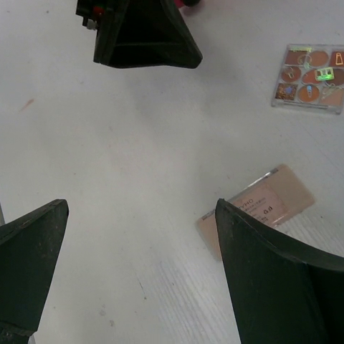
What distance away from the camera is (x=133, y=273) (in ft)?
1.010

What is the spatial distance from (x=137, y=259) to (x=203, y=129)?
16.6 centimetres

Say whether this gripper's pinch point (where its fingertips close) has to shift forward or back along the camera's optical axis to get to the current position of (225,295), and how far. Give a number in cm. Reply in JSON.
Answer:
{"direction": "forward", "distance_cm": 12.3}

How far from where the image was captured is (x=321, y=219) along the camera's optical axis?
26.4cm

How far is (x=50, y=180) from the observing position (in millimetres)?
387

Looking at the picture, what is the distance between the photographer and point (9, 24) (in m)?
0.536

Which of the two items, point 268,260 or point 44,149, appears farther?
point 44,149

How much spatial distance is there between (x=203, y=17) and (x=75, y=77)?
20.7cm

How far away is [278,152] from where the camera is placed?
294 millimetres

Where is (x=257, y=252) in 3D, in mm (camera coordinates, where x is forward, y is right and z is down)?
(95, 29, 27)

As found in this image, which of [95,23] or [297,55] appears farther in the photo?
[297,55]

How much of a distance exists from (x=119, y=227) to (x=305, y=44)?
29.2 centimetres

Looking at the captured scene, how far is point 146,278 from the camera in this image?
0.989ft

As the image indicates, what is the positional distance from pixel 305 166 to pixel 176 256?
6.21 inches

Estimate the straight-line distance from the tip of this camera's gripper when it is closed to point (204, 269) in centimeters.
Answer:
16.5

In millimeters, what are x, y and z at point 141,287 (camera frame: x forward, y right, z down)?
(300, -33, 126)

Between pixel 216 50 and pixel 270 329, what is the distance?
0.335 metres

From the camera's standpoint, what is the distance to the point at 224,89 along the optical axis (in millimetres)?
335

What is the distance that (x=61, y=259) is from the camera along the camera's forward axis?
344 millimetres

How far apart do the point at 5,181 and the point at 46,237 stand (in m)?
0.363

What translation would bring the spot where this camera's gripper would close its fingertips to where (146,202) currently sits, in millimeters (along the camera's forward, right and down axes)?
(179, -14, 17)

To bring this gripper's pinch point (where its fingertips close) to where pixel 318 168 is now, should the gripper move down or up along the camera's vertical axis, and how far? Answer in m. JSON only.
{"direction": "up", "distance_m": 0.022}

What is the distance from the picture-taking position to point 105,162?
0.363 metres

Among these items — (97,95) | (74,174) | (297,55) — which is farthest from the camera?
(97,95)

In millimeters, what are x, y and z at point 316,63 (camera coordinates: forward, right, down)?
(302, 150, -113)

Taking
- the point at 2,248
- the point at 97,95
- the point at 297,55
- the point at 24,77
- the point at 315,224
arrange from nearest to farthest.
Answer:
the point at 2,248, the point at 315,224, the point at 297,55, the point at 97,95, the point at 24,77

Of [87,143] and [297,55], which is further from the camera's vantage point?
[87,143]
